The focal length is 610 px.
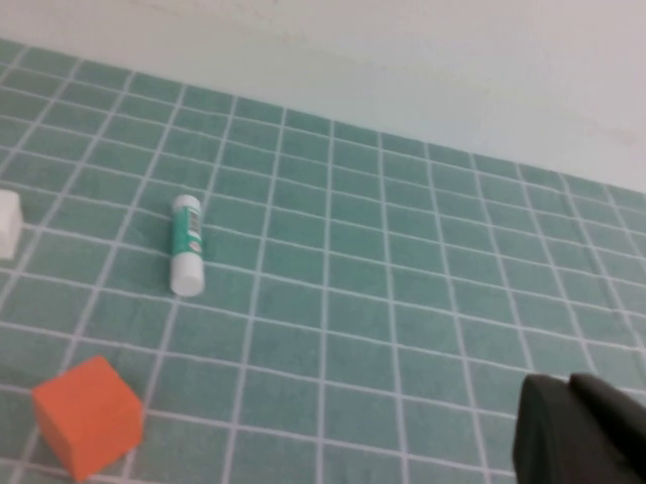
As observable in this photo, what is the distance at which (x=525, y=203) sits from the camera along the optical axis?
1.987 feet

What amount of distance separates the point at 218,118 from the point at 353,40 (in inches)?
5.88

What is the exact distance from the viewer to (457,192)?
1.940ft

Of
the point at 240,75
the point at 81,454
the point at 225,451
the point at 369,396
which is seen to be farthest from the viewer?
the point at 240,75

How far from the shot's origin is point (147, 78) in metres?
0.61

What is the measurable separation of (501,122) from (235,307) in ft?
1.23

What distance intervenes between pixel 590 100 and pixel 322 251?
0.34 metres

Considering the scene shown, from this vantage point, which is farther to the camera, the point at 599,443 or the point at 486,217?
the point at 486,217

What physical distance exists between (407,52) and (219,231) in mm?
272

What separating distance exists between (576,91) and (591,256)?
170 millimetres

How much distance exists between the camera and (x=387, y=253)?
49.3 centimetres

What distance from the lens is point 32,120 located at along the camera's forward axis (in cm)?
50.9

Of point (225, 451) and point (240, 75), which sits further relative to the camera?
point (240, 75)

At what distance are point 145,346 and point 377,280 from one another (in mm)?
182

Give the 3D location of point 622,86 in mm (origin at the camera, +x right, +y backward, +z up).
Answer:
(301, -603, 162)

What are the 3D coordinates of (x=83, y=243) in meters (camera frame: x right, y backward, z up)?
(-0.158, -0.418, 0.005)

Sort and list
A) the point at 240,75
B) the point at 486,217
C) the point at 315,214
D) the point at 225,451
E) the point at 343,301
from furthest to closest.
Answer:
the point at 240,75 → the point at 486,217 → the point at 315,214 → the point at 343,301 → the point at 225,451

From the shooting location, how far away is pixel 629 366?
1.514ft

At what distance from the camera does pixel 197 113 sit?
0.58m

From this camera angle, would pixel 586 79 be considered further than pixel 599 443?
Yes

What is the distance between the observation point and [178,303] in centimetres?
39.9

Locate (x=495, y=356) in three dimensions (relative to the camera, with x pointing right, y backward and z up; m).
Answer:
(0.128, -0.434, -0.075)

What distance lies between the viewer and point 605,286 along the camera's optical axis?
0.53m
